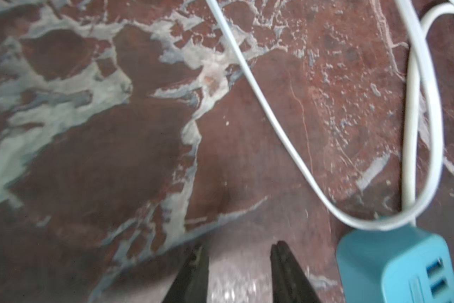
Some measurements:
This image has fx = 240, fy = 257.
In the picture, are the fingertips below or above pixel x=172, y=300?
above

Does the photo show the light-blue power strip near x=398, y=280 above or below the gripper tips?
below

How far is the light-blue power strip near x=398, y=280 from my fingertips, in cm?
8.3

